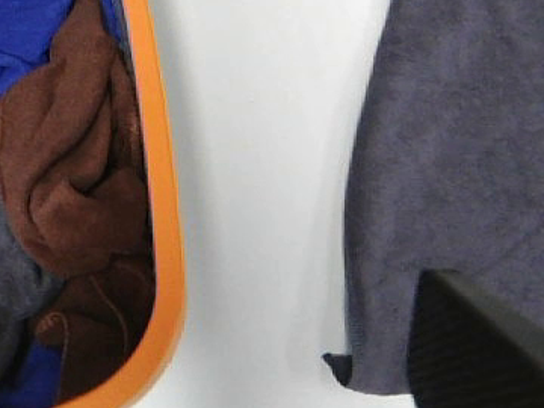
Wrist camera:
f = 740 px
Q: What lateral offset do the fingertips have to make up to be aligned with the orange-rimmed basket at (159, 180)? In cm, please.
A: The lateral offset of the orange-rimmed basket at (159, 180) from the gripper fingertips is 0.5 centimetres to the left.
